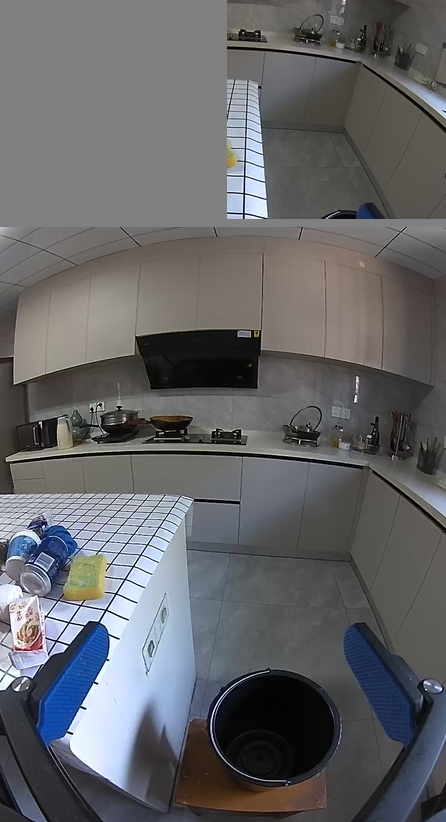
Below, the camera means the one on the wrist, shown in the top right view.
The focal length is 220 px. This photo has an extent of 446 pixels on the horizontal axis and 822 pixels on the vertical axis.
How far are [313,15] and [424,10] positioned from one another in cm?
115.2

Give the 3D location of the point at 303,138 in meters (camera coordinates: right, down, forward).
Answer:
(-0.315, 0.271, 2.044)

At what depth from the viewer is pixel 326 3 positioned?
7.191 feet

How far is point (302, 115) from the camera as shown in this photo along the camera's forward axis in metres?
2.092

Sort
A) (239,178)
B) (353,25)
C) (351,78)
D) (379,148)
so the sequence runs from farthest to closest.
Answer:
1. (353,25)
2. (351,78)
3. (379,148)
4. (239,178)

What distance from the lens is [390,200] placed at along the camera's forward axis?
1470 mm

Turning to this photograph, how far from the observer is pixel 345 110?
2.220 m

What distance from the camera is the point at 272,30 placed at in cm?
213.6

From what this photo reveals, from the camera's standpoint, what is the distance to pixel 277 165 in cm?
160.4

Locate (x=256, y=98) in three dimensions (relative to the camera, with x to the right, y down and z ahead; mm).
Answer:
(-236, -37, 625)

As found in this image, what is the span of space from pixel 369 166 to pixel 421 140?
0.632 m

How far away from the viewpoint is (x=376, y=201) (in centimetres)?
157.6

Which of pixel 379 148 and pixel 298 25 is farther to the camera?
pixel 298 25

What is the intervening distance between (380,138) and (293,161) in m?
0.722

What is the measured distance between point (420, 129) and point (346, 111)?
3.377ft

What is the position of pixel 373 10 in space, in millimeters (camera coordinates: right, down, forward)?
(504, -1132, 2372)

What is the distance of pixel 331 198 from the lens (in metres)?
1.471

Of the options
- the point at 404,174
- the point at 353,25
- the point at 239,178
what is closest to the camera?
the point at 239,178

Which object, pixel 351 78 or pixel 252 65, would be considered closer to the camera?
pixel 252 65

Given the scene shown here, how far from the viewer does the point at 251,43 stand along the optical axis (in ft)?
5.411

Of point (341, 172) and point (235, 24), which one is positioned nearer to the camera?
point (341, 172)

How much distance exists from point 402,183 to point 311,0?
1.886 metres

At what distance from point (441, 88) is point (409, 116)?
1.996 feet
